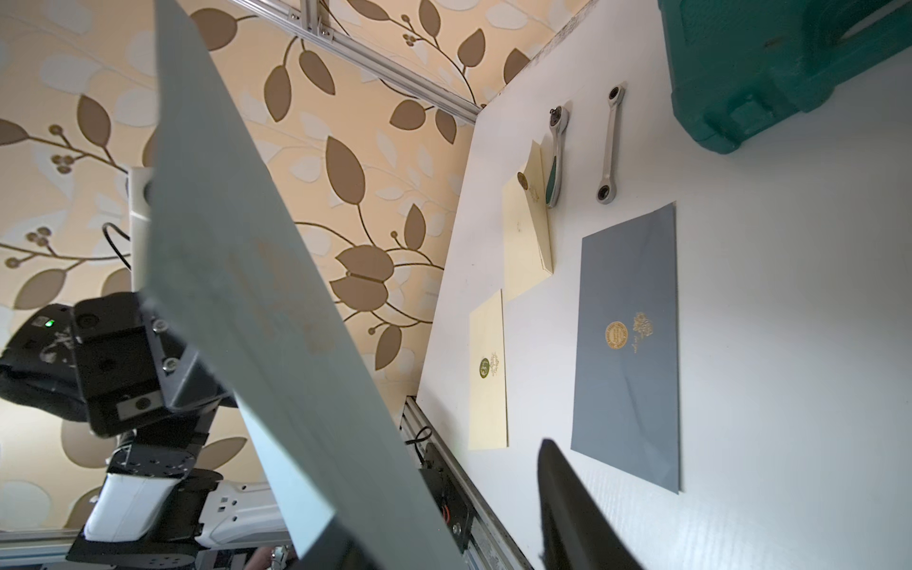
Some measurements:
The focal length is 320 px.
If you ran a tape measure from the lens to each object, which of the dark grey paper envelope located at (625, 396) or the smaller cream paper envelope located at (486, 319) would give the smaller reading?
the dark grey paper envelope
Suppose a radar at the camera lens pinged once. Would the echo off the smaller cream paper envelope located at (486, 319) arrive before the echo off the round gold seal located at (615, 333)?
no
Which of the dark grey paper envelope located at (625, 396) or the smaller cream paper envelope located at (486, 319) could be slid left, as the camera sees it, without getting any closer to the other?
the smaller cream paper envelope
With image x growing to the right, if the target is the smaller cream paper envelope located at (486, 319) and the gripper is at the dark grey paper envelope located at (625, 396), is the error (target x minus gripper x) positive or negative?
negative
